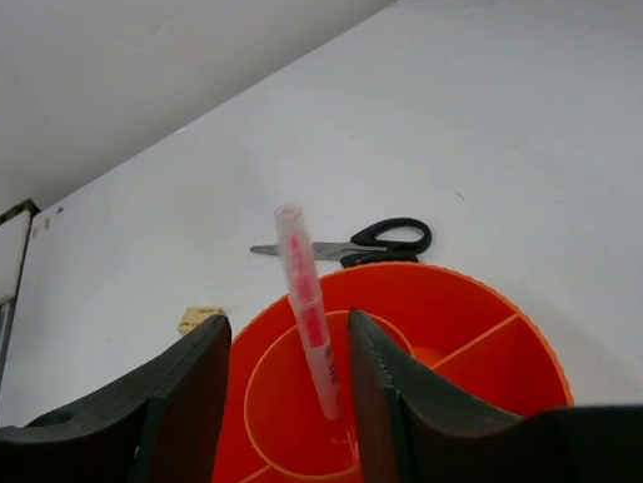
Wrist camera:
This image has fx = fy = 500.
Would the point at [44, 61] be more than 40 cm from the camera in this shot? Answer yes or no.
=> yes
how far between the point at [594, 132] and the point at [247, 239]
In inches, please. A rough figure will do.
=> 11 in
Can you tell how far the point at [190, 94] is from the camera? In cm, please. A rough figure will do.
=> 69 cm
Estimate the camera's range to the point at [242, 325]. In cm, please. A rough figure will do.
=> 37 cm
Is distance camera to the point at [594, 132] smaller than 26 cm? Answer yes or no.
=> no
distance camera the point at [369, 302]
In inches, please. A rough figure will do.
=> 9 in
